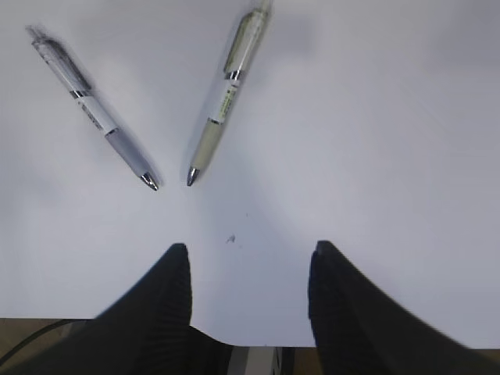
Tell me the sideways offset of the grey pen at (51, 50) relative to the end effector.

Left by 14.0 cm

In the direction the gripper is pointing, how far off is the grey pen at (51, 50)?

19.9 cm

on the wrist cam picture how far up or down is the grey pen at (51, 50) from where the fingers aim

Up by 3.8 cm

